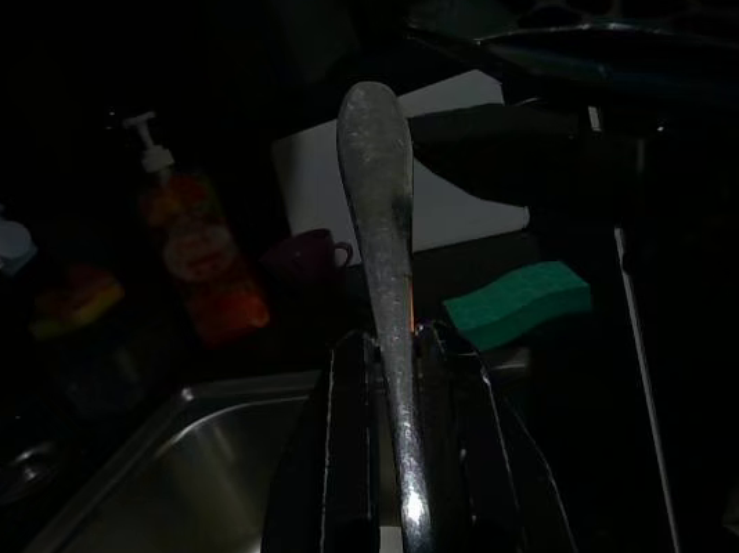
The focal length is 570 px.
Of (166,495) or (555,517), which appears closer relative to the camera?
(555,517)

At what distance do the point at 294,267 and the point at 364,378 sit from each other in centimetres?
56.4

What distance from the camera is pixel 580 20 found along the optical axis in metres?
0.091

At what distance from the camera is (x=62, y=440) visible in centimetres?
53.8

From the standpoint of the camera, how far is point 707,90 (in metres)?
0.092

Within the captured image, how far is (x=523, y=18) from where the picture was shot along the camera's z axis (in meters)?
0.097

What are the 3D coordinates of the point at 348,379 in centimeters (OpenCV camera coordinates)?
(-0.3, 1.7, 9.1)

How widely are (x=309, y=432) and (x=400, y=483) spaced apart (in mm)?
15

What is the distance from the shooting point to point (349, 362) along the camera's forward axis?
0.095m

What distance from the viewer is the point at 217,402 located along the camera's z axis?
56.9 centimetres

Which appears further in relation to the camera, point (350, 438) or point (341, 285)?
point (341, 285)

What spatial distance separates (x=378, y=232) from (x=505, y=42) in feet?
0.136

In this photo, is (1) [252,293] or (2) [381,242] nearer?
(2) [381,242]

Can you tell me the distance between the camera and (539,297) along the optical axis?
458 millimetres

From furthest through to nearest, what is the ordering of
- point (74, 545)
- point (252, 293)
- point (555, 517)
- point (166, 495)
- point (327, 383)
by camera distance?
1. point (252, 293)
2. point (166, 495)
3. point (74, 545)
4. point (327, 383)
5. point (555, 517)

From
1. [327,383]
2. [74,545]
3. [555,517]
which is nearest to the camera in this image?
[555,517]

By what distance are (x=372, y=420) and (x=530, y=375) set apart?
1.158 feet

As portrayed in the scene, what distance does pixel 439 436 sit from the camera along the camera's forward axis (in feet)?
0.260

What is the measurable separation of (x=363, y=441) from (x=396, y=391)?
0.034ft

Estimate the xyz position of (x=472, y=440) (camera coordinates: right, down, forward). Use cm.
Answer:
(1.4, 2.2, 7.6)

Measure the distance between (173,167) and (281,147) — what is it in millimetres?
189

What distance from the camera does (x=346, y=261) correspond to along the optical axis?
0.721m

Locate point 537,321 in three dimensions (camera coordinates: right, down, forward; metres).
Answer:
(0.137, 0.036, 0.461)
